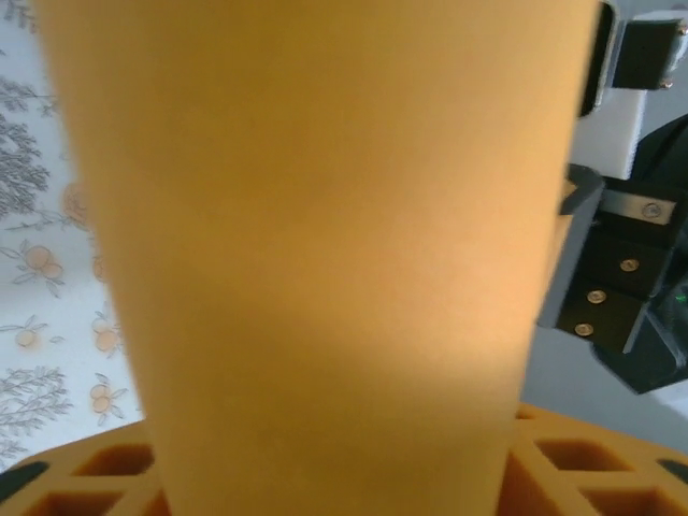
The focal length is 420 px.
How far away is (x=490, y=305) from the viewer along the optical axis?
50mm

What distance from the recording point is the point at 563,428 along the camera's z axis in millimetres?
73

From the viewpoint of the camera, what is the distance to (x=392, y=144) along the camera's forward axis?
4.2 centimetres

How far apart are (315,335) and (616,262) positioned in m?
0.164

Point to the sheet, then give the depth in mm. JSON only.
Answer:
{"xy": [54, 312], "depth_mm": 229}

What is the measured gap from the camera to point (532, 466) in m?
0.061

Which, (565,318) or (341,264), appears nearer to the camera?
(341,264)

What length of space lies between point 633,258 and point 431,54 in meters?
0.163

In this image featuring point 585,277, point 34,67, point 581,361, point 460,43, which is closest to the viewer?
point 460,43

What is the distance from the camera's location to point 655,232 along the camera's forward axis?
0.162m

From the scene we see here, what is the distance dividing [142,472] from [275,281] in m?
0.047

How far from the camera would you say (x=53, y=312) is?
9.00 inches

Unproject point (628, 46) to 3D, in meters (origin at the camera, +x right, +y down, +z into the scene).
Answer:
(0.105, -0.077, 0.152)

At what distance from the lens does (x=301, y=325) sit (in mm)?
46

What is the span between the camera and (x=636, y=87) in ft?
0.513

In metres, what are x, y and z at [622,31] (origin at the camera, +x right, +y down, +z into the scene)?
(0.103, -0.082, 0.152)

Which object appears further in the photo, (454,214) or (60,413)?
(60,413)
